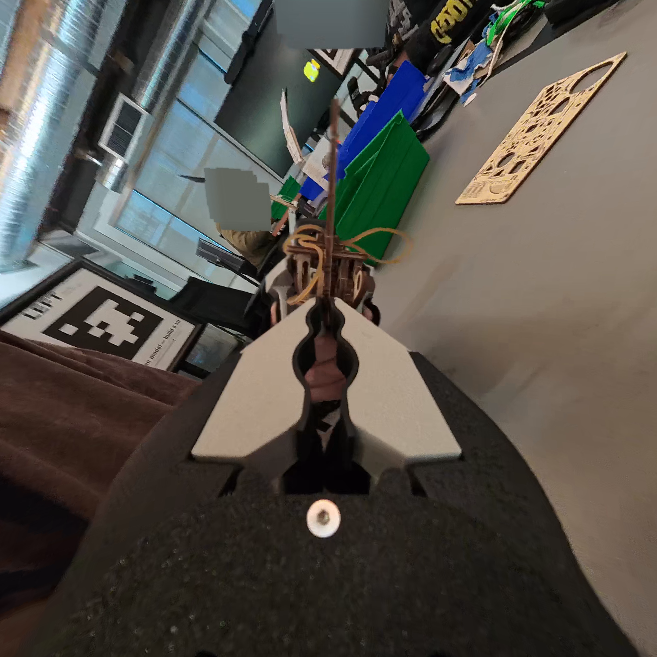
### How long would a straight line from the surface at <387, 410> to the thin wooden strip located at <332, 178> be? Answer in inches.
Roughly 4.5 in

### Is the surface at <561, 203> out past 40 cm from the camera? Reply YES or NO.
NO

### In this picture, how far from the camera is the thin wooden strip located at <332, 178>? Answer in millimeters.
Roughly 136 mm

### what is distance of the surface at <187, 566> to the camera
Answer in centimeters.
Roughly 4.4 cm

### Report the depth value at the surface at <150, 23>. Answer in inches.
Roughly 136.3 in

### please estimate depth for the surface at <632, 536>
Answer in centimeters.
Roughly 12.5 cm

